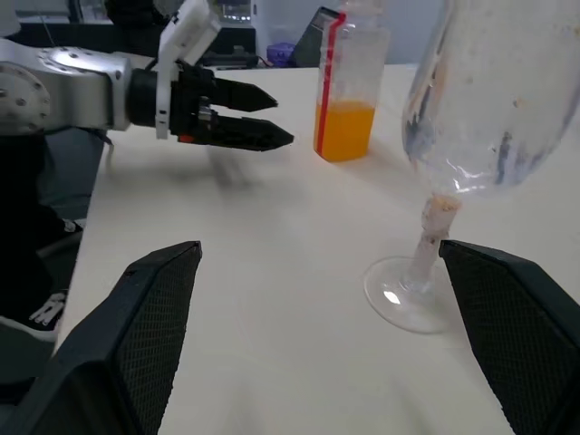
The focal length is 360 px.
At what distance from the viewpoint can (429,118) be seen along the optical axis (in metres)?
0.153

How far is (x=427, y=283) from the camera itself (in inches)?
9.38

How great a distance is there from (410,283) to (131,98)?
0.882ft

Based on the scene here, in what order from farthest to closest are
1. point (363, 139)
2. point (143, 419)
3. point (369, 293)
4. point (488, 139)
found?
point (363, 139) > point (369, 293) > point (488, 139) > point (143, 419)

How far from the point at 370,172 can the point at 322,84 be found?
10.5cm

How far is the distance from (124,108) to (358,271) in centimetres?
23.8

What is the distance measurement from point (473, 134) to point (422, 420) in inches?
5.35

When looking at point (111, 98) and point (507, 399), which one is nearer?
point (507, 399)

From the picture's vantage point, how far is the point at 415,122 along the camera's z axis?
0.158 meters

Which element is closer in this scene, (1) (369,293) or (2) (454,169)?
(2) (454,169)

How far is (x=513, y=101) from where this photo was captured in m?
0.138

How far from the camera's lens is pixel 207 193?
32.4 cm

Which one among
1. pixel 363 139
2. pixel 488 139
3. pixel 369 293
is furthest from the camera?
pixel 363 139

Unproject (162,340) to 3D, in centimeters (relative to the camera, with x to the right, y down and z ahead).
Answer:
(-2.5, 2.4, 7.3)

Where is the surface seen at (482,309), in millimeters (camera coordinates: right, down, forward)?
(47, 20, 83)

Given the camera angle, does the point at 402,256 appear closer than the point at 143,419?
No

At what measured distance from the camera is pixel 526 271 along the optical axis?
73 millimetres

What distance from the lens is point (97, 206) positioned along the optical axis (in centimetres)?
30.0

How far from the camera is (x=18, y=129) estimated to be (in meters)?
0.277

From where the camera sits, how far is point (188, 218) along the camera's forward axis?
0.961 feet

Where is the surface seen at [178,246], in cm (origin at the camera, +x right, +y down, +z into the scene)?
(-2.8, 0.7, 9.4)
